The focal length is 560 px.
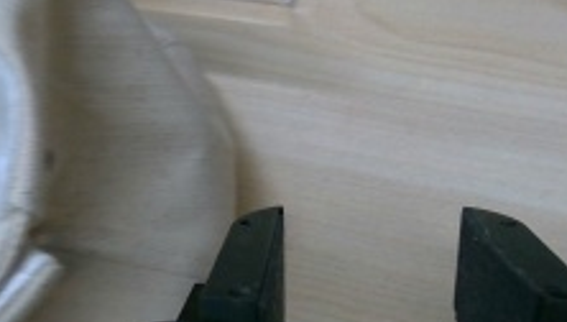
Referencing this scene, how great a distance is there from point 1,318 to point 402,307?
9.9 centimetres

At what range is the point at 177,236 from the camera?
0.141 m

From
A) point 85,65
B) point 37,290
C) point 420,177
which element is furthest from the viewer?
point 420,177

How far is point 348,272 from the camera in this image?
0.516ft

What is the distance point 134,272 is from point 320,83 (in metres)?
0.086

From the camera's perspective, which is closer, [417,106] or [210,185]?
[210,185]

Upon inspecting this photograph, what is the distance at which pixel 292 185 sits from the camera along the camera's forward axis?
174 millimetres

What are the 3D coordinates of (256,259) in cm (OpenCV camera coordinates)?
(-0.4, 1.5, 8.3)

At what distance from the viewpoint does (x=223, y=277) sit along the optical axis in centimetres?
7.7

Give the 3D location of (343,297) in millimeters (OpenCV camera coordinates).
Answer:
(17, 39, 155)

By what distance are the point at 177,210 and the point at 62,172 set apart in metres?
0.028

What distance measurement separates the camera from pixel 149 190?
13.9 cm

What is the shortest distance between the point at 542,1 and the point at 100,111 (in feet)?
0.445

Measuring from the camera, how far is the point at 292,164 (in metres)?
0.177

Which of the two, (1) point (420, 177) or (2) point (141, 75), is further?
(1) point (420, 177)

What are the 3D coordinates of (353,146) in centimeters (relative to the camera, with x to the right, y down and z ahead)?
(2.2, -0.4, 17.3)

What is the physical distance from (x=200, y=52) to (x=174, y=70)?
0.068 m

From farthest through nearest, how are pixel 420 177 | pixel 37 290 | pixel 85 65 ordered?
1. pixel 420 177
2. pixel 85 65
3. pixel 37 290

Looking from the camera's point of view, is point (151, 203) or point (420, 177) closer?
point (151, 203)

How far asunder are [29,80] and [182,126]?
1.66 inches

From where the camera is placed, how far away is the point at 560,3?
0.172 meters

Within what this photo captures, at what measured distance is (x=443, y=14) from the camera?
183 mm

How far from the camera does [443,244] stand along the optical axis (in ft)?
0.500
